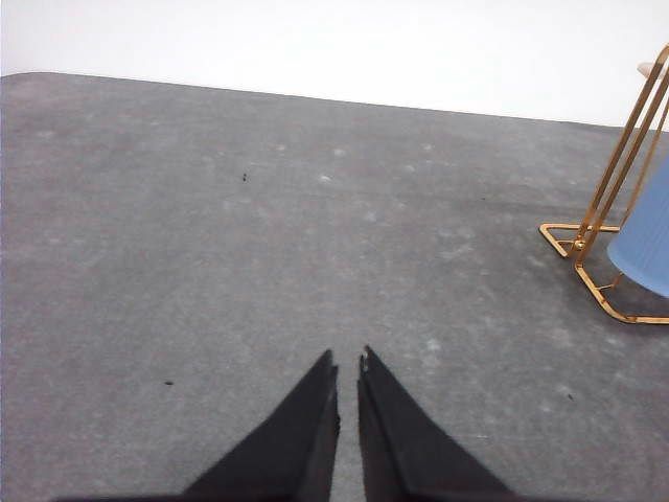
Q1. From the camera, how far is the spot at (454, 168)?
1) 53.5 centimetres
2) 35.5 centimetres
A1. 1

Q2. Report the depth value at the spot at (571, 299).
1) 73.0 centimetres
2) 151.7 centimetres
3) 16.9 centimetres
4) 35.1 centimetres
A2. 4

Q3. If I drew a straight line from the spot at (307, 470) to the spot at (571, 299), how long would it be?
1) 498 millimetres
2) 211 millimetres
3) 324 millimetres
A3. 3

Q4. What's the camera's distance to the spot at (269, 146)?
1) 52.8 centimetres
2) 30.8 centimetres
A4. 1

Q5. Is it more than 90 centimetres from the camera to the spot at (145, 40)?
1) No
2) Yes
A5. 1

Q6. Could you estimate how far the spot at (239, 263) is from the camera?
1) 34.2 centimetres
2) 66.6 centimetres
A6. 1

